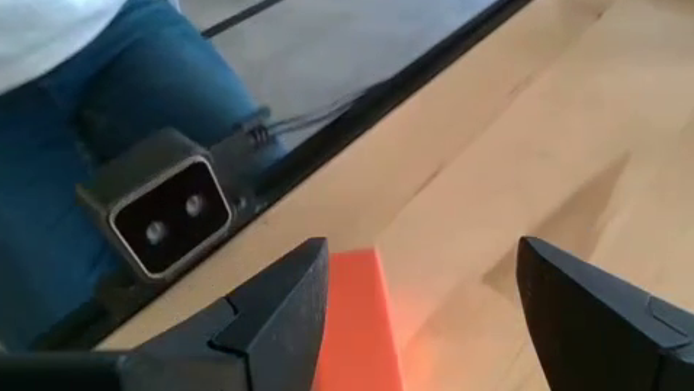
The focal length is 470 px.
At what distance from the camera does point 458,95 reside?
0.283m

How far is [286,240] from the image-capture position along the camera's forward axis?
0.734ft

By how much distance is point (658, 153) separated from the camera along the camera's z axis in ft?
0.789

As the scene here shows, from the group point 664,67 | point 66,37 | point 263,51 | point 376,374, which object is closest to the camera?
point 376,374

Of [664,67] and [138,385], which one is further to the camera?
[664,67]

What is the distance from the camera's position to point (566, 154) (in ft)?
0.804

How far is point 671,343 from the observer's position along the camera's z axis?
0.190ft

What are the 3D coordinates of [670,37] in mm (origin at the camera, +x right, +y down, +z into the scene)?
(229, -112, 310)

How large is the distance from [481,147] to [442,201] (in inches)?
1.77

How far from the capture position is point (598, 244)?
0.208 metres

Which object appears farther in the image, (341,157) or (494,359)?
(341,157)

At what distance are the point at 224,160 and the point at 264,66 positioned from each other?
1.649 metres

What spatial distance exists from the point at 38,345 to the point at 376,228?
14.6 centimetres

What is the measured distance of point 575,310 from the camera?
77 mm

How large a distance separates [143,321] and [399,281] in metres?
0.108

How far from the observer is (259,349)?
0.212 ft

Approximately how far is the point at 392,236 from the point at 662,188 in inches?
5.52

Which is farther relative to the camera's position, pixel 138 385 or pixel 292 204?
pixel 292 204

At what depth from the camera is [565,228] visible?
21.5 cm

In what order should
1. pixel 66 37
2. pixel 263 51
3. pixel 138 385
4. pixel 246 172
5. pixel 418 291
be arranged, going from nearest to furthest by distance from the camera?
pixel 138 385 → pixel 418 291 → pixel 246 172 → pixel 66 37 → pixel 263 51

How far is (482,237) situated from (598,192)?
2.66 inches

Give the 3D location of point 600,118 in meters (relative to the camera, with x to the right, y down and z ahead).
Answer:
(0.148, -0.045, 0.261)

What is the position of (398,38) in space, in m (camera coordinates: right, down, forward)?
(0.207, -0.624, 1.834)
